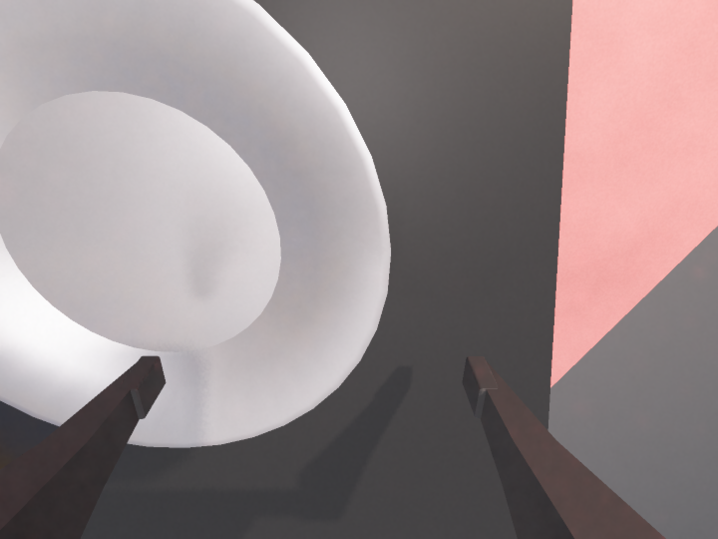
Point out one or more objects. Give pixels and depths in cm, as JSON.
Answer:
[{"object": "plate", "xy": [179, 216], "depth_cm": 13.4}]

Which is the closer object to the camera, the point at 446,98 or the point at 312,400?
the point at 446,98

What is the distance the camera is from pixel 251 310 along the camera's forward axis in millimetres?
152

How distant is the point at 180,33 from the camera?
0.101 metres

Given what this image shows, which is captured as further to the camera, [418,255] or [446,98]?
[418,255]

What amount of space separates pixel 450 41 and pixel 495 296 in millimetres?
88

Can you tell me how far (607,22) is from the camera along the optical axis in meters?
0.114

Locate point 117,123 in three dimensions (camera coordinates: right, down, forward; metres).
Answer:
(-0.072, -0.044, 0.121)

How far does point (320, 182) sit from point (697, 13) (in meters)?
0.115

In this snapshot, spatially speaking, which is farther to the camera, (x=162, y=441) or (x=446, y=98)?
(x=162, y=441)

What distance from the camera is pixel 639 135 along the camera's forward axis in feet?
0.419

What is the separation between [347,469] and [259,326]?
96 mm

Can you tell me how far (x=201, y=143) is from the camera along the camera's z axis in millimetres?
123

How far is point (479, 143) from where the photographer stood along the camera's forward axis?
127 millimetres

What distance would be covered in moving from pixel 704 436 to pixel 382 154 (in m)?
1.641

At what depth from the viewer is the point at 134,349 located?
160 millimetres

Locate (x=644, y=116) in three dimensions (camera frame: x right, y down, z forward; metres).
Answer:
(0.088, -0.047, 0.125)

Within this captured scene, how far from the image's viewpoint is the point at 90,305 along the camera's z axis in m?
0.151
